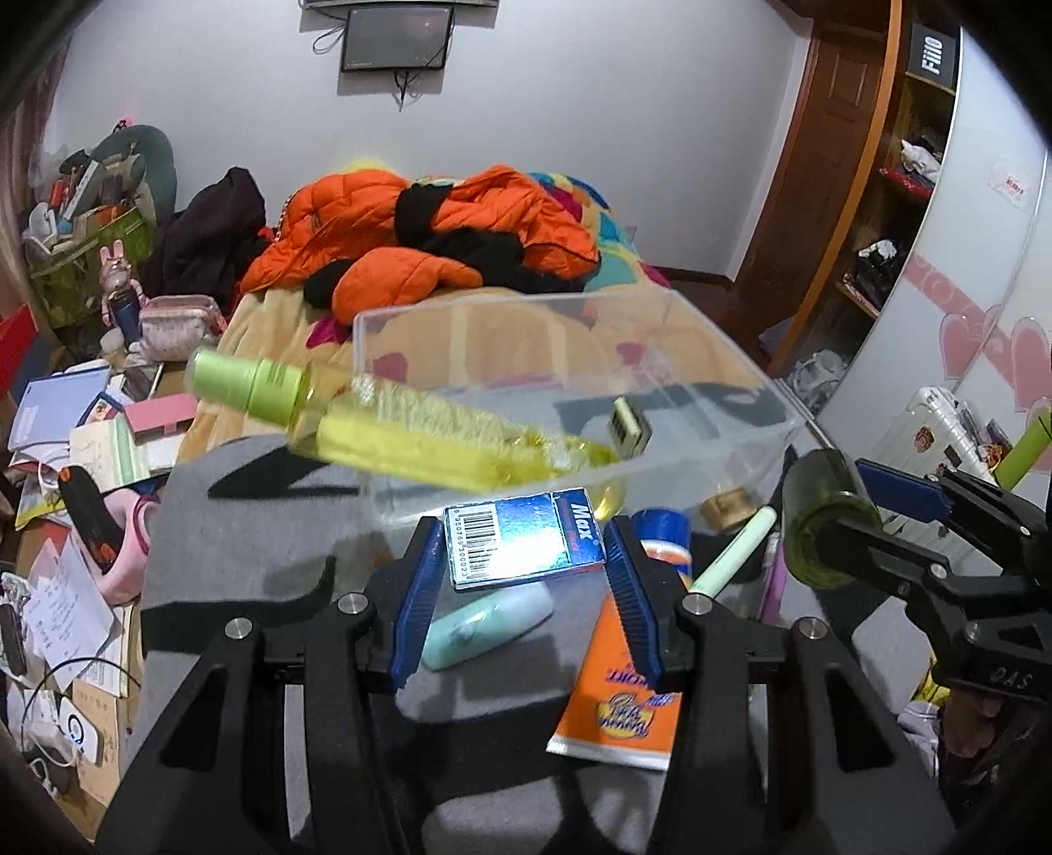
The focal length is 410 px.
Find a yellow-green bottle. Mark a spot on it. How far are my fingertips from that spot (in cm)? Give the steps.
Where the fingertips would meet: pixel (525, 530), depth ~ 13.1 cm
Yellow-green bottle: pixel (359, 419), depth ~ 13.9 cm
Ahead = object depth - fingertip depth = 13.9 - 13.1 = 0.8 cm
Right of the fingertips ~ -6.1 cm
Down from the fingertips ~ -3.7 cm
Distance = sqrt(ahead**2 + right**2 + down**2) = sqrt(0.8**2 + (-6.1)**2 + (-3.7)**2) = 7.2 cm
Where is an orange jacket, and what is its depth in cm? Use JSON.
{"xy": [341, 215], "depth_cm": 57.0}
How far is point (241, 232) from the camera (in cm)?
66.6
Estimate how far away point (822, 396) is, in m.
1.26
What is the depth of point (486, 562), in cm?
11.0
